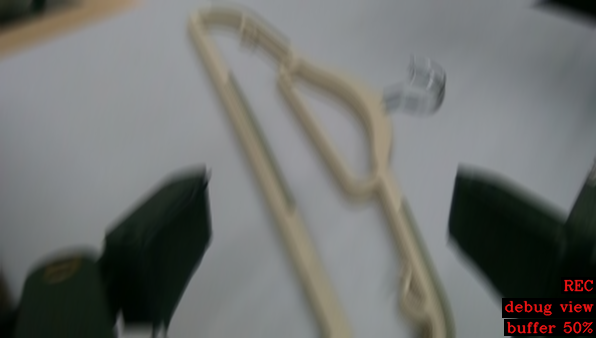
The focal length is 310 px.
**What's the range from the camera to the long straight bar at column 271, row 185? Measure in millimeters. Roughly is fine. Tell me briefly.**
237 mm.

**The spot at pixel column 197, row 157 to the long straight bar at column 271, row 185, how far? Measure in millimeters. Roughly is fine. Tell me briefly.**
roughly 70 mm

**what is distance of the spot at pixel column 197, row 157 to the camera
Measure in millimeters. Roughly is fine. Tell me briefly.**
Roughly 256 mm from the viewpoint.

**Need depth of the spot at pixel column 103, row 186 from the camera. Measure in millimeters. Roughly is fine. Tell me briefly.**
The depth is 237 mm.

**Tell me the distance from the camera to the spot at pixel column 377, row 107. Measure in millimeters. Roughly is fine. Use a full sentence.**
The spot at pixel column 377, row 107 sits about 284 mm away.

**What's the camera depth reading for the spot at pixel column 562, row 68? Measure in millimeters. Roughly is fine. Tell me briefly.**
Approximately 336 mm.

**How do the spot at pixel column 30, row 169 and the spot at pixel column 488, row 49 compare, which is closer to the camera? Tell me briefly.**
Should be the spot at pixel column 30, row 169.

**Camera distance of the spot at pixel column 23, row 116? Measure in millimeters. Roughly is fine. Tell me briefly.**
Approximately 275 mm.

